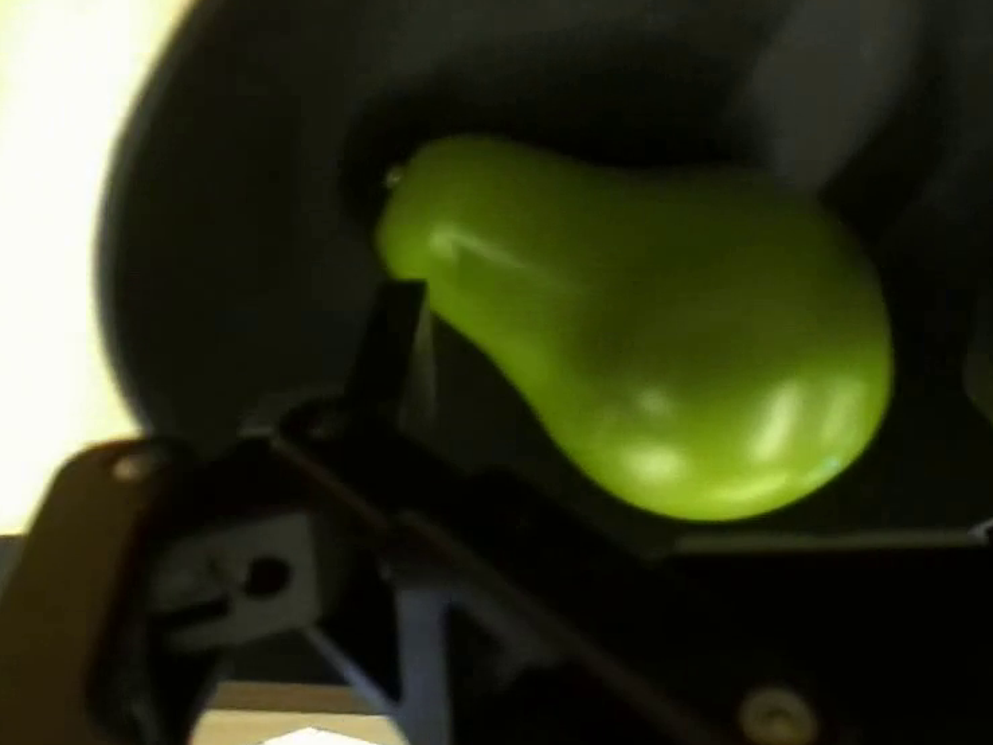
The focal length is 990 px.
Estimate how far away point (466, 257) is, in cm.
16.5
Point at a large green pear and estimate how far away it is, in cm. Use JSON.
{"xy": [663, 293], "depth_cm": 15.2}
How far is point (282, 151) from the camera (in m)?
0.161
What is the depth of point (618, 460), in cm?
15.4
